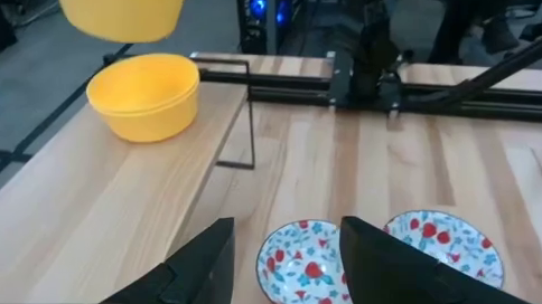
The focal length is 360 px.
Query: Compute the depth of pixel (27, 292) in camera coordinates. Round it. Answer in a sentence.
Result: Pixel (27, 292) appears at a camera distance of 26 centimetres.
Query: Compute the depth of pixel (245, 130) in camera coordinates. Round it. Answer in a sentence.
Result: Pixel (245, 130) appears at a camera distance of 64 centimetres.
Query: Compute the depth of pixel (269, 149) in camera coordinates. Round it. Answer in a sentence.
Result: Pixel (269, 149) appears at a camera distance of 60 centimetres.
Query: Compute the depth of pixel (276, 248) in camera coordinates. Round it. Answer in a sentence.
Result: Pixel (276, 248) appears at a camera distance of 41 centimetres.
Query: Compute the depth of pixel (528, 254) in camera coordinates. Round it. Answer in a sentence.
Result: Pixel (528, 254) appears at a camera distance of 43 centimetres.
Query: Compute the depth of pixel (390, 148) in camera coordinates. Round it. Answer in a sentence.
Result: Pixel (390, 148) appears at a camera distance of 59 centimetres.
